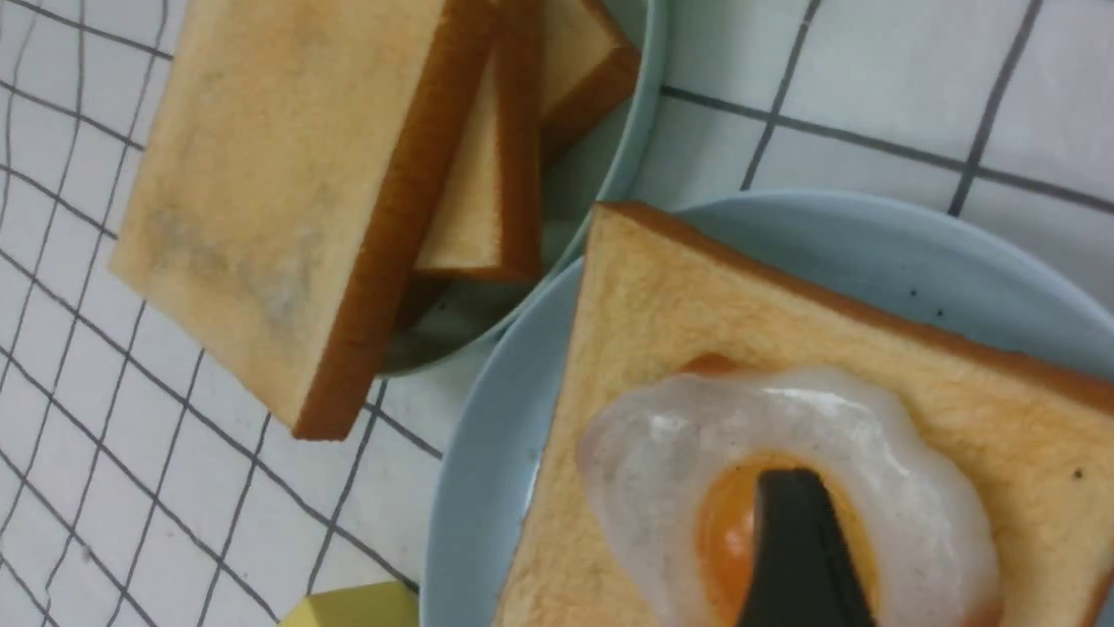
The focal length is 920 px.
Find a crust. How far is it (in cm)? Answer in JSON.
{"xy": [461, 47], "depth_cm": 22.1}
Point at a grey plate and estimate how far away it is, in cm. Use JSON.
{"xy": [876, 247], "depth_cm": 19.3}
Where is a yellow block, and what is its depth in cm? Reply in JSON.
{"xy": [352, 626], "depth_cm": 25.2}
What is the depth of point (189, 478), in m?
0.348
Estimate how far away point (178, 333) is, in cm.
36.5
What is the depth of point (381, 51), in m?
0.229
